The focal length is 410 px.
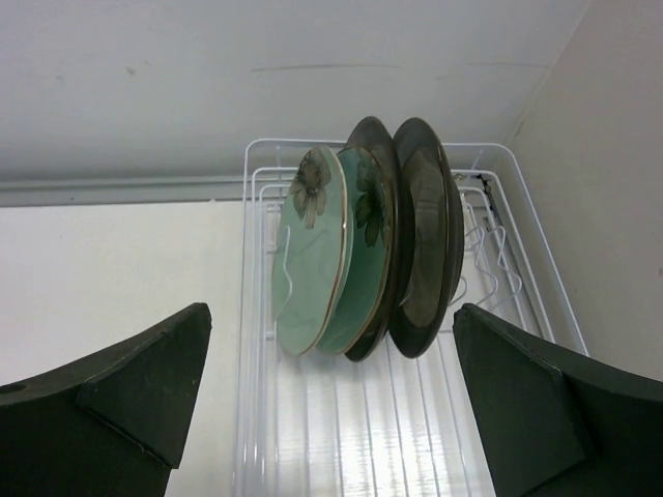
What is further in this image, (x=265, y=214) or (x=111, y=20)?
(x=265, y=214)

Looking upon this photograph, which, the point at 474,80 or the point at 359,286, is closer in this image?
the point at 359,286

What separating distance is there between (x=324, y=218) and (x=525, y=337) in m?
0.28

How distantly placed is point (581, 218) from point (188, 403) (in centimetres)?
48.2

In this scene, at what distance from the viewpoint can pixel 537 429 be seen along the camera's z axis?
8.9 centimetres

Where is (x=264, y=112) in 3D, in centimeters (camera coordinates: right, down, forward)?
(-9.3, -17.7, 51.0)

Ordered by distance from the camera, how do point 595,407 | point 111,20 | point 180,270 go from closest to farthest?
1. point 595,407
2. point 111,20
3. point 180,270

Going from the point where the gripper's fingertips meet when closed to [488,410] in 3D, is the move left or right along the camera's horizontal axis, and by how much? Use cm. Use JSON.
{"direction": "right", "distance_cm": 4.6}

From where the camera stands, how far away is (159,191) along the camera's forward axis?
539 millimetres

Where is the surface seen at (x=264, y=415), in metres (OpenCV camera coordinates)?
(-0.075, 0.164, 0.410)

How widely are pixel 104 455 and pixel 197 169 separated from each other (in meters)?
0.54

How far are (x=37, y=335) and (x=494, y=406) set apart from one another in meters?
0.48

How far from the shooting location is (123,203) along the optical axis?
523 mm

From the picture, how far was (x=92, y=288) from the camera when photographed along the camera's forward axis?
0.46 meters

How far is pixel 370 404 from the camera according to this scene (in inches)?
16.77

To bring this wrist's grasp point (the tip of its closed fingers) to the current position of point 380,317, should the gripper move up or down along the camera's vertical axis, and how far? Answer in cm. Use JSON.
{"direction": "down", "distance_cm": 2.7}

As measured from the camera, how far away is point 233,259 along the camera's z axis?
49.4 centimetres

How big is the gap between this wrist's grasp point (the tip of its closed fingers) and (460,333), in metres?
0.05

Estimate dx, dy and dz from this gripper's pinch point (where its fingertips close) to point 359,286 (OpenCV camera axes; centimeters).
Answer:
(1.9, 0.4, 17.1)

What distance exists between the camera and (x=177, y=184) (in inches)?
21.69

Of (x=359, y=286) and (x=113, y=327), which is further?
(x=113, y=327)

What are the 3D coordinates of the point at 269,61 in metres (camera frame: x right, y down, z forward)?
(-0.077, -0.215, 0.454)

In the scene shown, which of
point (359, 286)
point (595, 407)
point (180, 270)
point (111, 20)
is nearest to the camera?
point (595, 407)

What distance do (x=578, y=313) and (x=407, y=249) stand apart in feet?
1.00

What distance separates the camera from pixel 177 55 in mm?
434

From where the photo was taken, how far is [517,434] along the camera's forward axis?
0.10 metres

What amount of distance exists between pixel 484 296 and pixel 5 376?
0.53 metres
